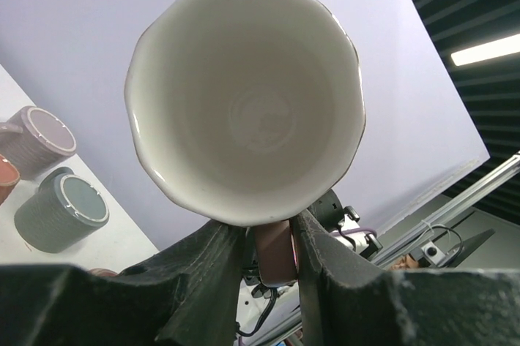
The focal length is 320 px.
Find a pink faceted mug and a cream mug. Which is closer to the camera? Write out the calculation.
Pink faceted mug: pixel (33, 139), depth ≈ 48.1 cm
Cream mug: pixel (244, 90), depth ≈ 14.4 cm
Comparison: 14.4 < 48.1
Closer to the camera: cream mug
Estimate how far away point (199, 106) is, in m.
0.135
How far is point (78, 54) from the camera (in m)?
0.721
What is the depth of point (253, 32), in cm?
13.0
